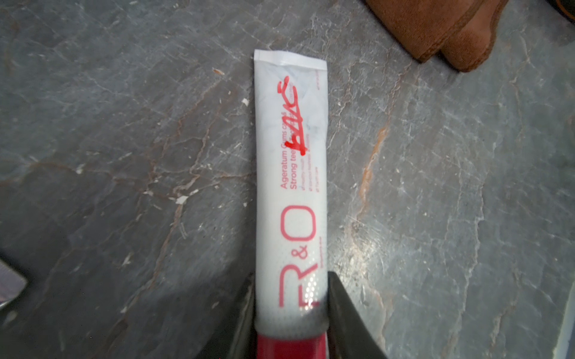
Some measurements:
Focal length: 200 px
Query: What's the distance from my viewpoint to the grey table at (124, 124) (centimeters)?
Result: Around 10.5 cm.
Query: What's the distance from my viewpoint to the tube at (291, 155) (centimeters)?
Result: Around 10.0 cm.
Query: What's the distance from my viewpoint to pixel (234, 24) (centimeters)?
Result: Around 13.6 cm.
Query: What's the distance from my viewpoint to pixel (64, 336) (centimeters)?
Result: Around 7.9 cm.
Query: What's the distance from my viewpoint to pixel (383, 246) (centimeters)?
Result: Around 11.6 cm.
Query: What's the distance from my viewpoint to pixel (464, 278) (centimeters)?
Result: Around 12.2 cm.
